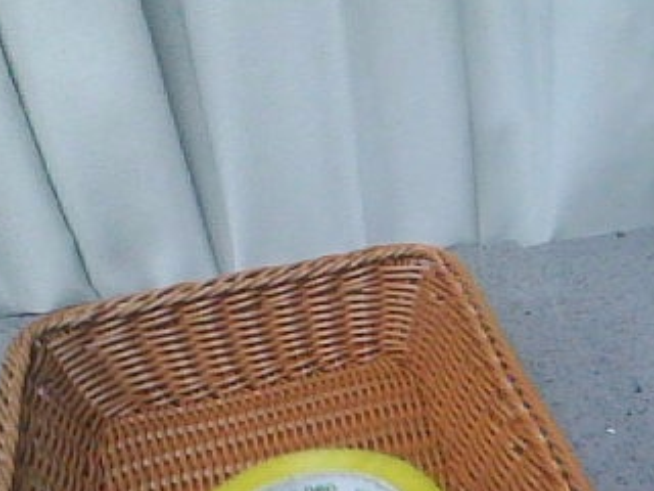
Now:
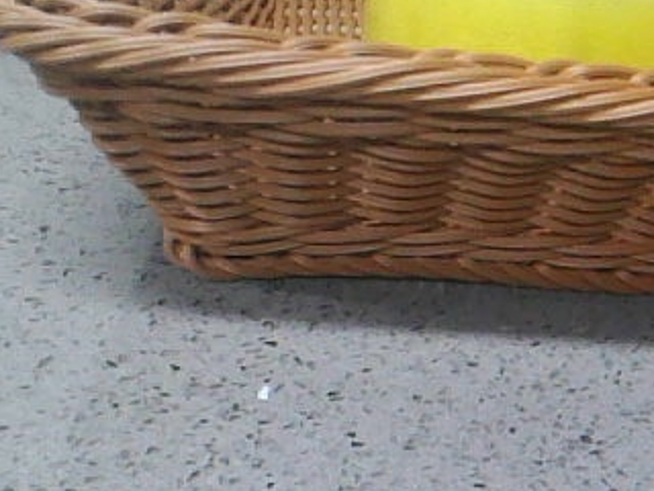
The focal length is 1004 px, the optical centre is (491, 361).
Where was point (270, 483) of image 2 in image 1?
out of view
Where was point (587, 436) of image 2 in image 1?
out of view
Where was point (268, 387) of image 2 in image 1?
out of view
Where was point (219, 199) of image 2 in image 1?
out of view
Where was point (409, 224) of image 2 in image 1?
out of view
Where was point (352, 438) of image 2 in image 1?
out of view
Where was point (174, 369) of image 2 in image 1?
out of view
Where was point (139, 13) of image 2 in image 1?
out of view
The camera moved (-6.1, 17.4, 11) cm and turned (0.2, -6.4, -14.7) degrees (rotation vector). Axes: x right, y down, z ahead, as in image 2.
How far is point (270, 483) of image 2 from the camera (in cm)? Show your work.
In image 1: out of view, so can't triangulate
Estimated depth: about 19.1 cm
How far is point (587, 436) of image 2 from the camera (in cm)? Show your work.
In image 1: out of view, so can't triangulate
Estimated depth: about 21.2 cm
